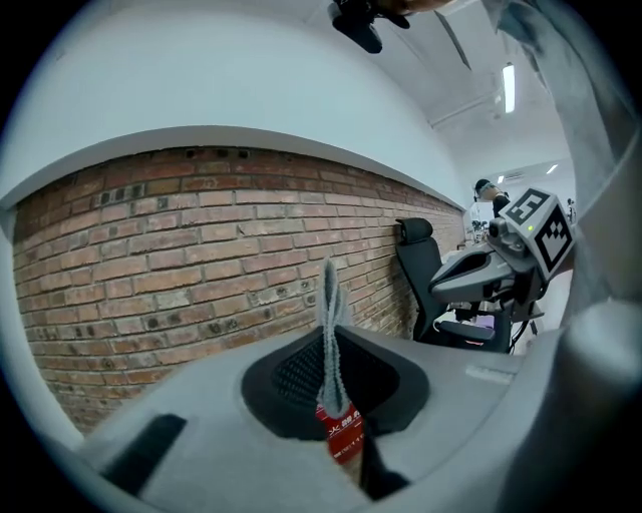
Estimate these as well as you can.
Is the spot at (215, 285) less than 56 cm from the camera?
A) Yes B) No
A) Yes
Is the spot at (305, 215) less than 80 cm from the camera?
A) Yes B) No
A) Yes
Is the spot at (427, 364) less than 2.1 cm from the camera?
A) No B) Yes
A) No
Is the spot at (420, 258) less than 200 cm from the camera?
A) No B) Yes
B) Yes
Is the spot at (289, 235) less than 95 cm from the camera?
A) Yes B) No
A) Yes
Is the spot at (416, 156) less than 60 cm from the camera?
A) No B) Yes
A) No
